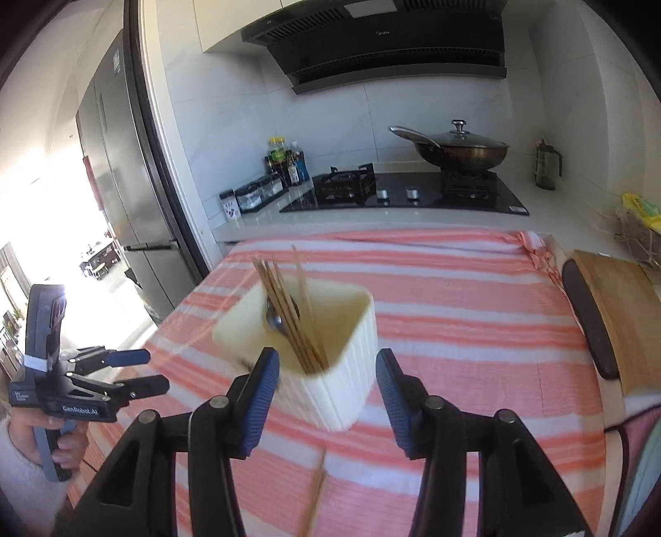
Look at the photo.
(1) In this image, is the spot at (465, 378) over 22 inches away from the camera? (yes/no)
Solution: no
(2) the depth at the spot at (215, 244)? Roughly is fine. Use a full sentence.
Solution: The spot at (215, 244) lies at roughly 34 inches from the camera.
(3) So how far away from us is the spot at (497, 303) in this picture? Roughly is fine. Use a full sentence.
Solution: The distance between the lens and the spot at (497, 303) is 14 inches.
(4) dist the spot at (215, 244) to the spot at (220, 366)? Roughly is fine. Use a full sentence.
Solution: As the crow flies, the spot at (215, 244) to the spot at (220, 366) is 24 inches.
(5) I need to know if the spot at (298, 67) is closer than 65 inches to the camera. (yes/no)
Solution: yes
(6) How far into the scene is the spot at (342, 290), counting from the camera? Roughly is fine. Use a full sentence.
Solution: The z-distance from the camera to the spot at (342, 290) is 12 inches.
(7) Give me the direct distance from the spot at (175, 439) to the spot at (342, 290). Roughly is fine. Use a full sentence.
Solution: The distance of the spot at (175, 439) from the spot at (342, 290) is about 10 inches.
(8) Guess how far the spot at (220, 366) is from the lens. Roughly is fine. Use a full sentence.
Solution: The photo places the spot at (220, 366) at a depth of 15 inches.
